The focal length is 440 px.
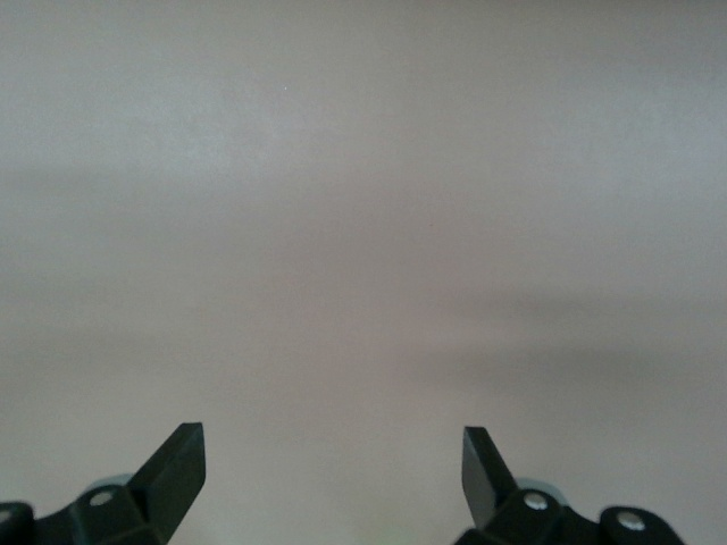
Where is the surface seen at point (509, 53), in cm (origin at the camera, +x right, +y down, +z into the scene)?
(16.8, -25.8, 51.1)

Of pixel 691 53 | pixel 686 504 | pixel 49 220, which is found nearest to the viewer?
pixel 691 53

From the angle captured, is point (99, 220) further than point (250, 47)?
Yes

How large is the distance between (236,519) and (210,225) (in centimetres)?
43.4

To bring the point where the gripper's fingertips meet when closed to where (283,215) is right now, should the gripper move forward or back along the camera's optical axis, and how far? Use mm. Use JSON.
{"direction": "forward", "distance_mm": 392}

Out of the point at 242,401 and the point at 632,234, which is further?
the point at 242,401

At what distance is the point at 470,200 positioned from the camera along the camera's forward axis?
0.545m

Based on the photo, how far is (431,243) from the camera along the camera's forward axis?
1.829ft

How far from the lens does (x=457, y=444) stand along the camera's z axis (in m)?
0.610

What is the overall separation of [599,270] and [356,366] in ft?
1.108

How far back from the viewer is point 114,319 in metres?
0.592

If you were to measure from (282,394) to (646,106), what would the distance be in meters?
0.585

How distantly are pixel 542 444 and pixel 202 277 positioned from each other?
0.516m

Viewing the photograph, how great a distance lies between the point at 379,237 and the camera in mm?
558

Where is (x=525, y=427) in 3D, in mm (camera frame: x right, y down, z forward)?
(219, 211, 603)

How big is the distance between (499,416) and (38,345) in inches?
25.40

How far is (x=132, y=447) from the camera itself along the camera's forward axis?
62.8 cm

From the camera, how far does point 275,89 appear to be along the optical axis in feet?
1.724

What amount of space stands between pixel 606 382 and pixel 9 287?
2.674 ft

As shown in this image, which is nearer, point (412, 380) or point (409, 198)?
point (409, 198)

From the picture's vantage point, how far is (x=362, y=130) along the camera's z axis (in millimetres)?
532

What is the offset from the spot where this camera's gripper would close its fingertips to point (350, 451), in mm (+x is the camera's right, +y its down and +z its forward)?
(-12, 190, 454)

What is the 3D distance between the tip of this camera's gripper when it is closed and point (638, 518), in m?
0.099

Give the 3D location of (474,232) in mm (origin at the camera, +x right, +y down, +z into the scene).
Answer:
(136, -53, 553)

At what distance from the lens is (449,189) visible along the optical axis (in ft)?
1.784

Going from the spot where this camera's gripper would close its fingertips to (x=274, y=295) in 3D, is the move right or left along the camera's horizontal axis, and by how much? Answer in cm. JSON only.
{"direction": "left", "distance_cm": 11.0}

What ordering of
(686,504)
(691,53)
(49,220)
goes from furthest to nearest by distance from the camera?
(686,504)
(49,220)
(691,53)
